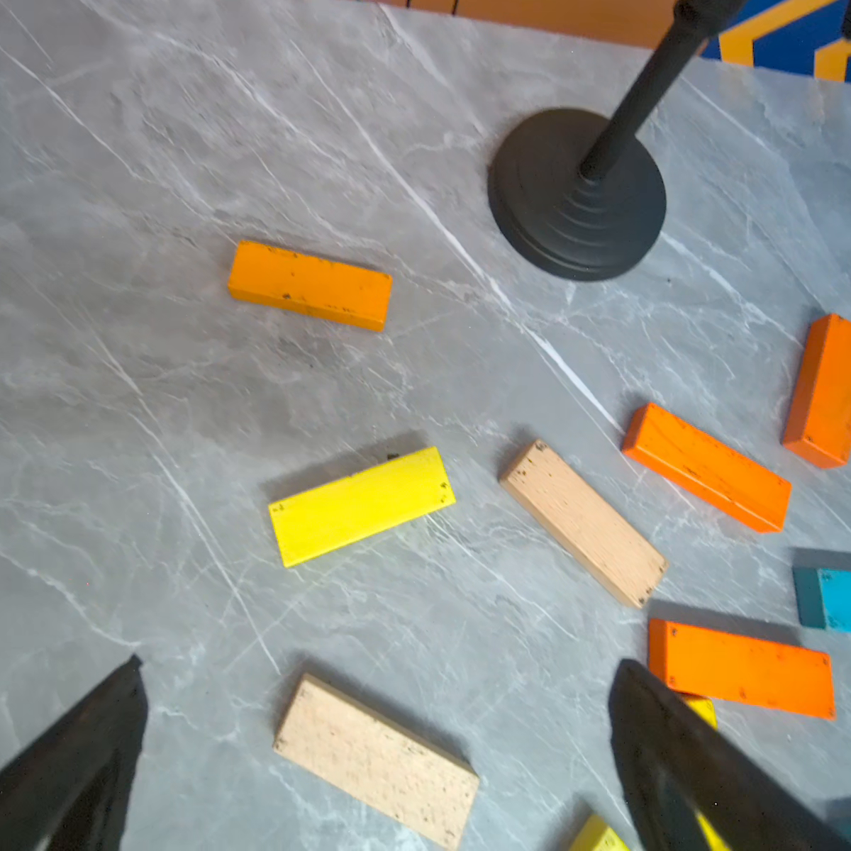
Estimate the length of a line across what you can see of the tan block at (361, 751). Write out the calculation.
Actual size: about 8.9 cm
Endpoints: (286, 708), (469, 814)
Size in pixels = sqrt((469 - 286)^2 + (814 - 708)^2) = 211 px
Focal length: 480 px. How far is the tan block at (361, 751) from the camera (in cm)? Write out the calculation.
Distance = focal length * actual size / size in pixels = 480 * 8.9 / 211 = 20.2 cm
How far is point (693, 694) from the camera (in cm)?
23.6
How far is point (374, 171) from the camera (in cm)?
30.3
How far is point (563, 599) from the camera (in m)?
0.248
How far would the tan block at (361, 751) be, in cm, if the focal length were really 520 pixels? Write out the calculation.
Distance = focal length * actual size / size in pixels = 520 * 8.9 / 211 = 21.9 cm
